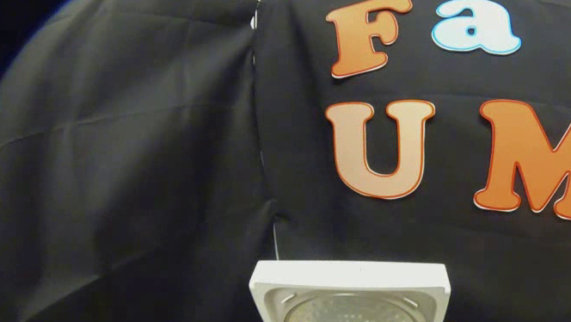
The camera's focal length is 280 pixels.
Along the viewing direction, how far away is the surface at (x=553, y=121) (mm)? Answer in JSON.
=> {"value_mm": 405}
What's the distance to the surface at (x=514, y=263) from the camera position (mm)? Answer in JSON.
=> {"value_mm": 466}
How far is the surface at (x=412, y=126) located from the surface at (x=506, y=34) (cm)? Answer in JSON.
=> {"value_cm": 40.2}
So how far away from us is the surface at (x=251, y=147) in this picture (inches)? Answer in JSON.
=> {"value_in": 39.7}
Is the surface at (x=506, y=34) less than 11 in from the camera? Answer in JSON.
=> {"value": false}
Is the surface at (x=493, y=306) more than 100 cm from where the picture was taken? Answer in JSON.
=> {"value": false}
